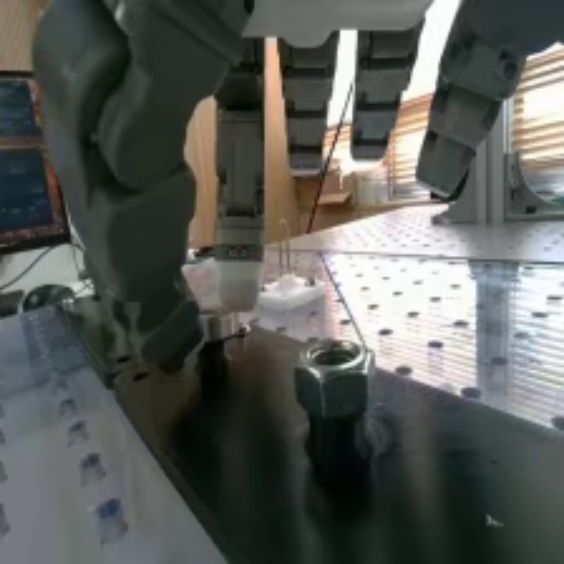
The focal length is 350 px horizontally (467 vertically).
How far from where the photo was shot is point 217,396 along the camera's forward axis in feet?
0.392

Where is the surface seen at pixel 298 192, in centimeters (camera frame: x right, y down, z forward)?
(13.2, -68.6, 357.0)

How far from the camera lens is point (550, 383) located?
109mm

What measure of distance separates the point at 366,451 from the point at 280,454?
0.071ft

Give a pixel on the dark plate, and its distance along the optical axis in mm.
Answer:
[467,472], 75 mm

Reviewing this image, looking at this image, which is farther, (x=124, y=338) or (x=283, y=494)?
(x=124, y=338)

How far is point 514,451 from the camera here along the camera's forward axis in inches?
3.08

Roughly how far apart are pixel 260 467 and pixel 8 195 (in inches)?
38.99

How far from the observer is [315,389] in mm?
81

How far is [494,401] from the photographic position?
0.346 ft

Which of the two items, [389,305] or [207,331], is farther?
[389,305]

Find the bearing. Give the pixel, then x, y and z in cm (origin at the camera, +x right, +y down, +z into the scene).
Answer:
[225, 328], at (-2.4, 1.4, 13.6)

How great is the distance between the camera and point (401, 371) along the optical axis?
13.2cm

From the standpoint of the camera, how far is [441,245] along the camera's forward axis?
0.330 m

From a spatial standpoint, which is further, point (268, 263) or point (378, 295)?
point (268, 263)

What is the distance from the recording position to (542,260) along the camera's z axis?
232mm

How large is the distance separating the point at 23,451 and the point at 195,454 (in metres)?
0.074

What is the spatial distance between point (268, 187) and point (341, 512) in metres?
3.330

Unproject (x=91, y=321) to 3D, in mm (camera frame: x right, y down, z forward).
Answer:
(-133, 21, 235)
